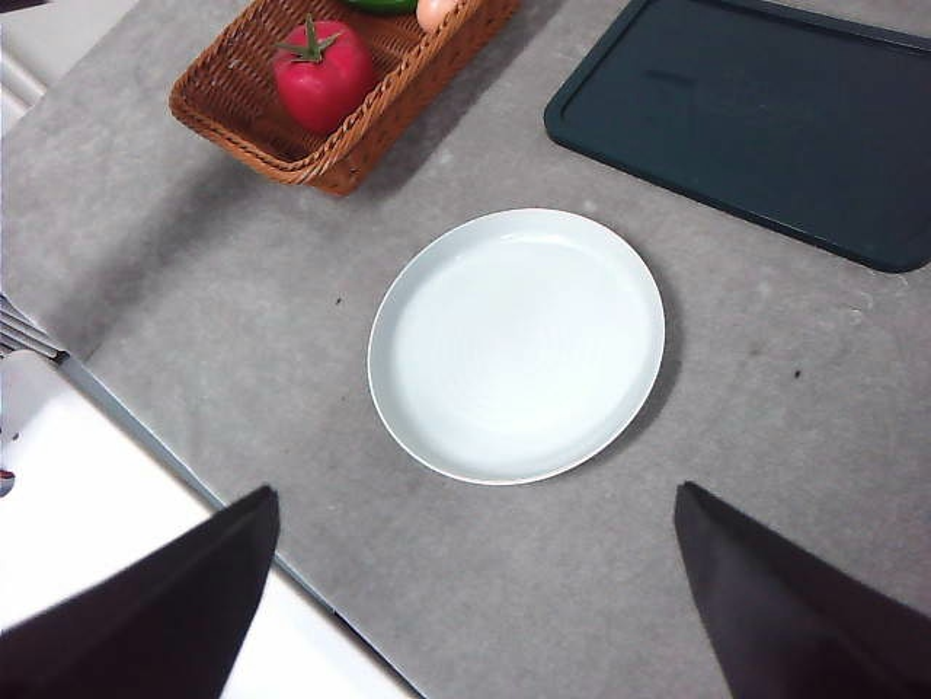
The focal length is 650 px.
### I need the width of the white plate at 517,345. Reply in plain English.
That'd be about 7.3 inches.

### What's the z-distance of the white plate at 517,345 from the camera? Reply in plain English.
16.2 inches from the camera.

